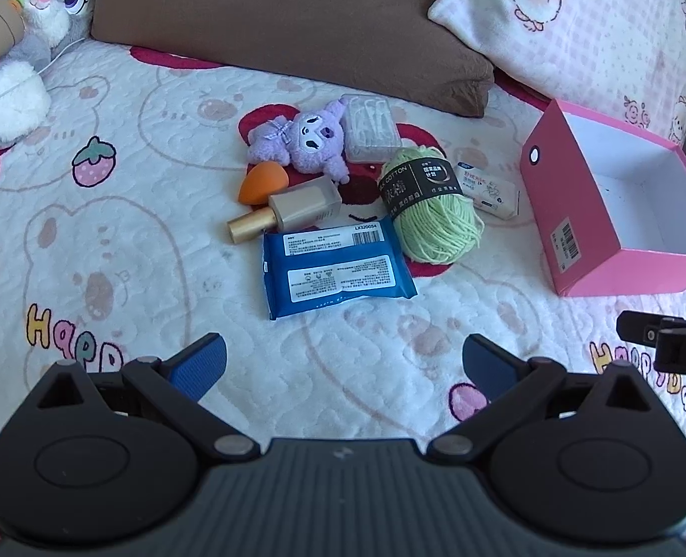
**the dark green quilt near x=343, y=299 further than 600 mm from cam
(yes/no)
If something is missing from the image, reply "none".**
none

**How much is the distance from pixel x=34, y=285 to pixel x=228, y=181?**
Close to 235 mm.

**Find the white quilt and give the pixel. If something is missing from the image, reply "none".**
x=138, y=261

